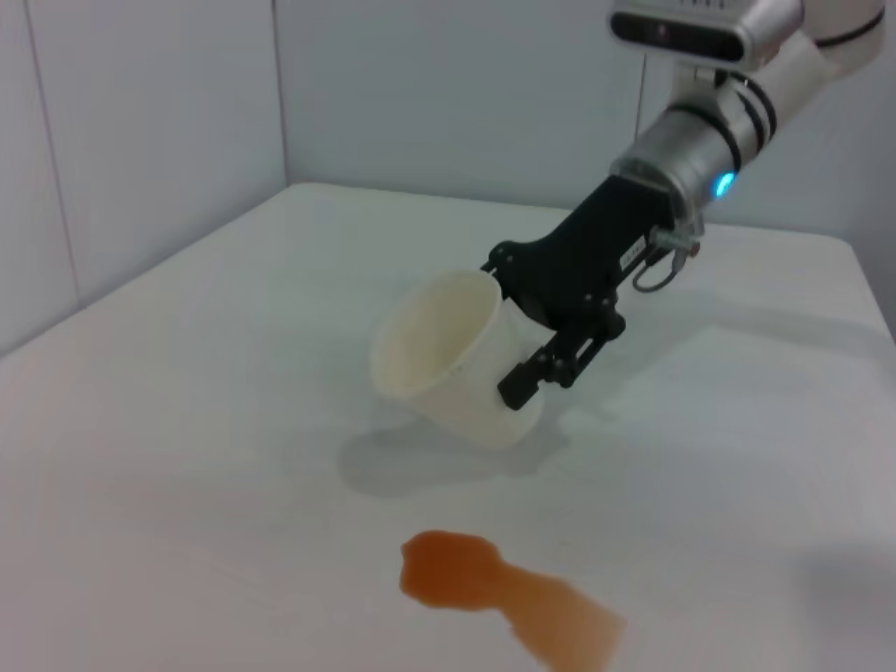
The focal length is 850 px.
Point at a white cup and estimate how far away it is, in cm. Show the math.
Pixel: (443, 353)
Endpoints: (417, 291), (487, 447)
Apparent size = sqrt((487 - 417)**2 + (447 - 291)**2) = 171 px
Real size ~ 9.3 cm
Distance from the camera = focal length * real size / apparent size = 850 * 9.3 / 171 = 46.2 cm
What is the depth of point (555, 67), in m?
0.844
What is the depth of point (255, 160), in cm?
88.9
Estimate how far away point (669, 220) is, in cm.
44.2
